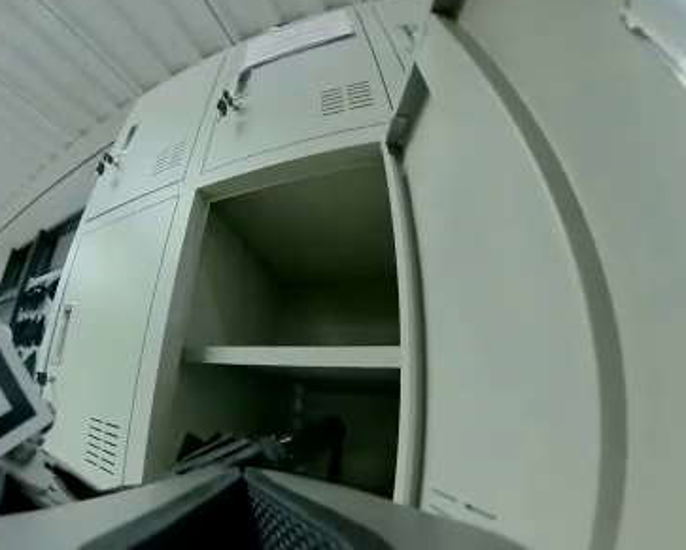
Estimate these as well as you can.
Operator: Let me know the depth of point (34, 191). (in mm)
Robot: Point (34, 191) sits about 1691 mm away.
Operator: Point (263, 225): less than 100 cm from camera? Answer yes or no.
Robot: yes
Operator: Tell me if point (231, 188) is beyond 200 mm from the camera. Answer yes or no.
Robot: yes
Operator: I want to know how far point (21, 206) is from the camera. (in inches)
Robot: Somewhere near 67.8 in.
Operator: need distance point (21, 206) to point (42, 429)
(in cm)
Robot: Just about 351.0 cm.
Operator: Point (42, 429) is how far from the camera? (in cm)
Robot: It's 6.3 cm away.
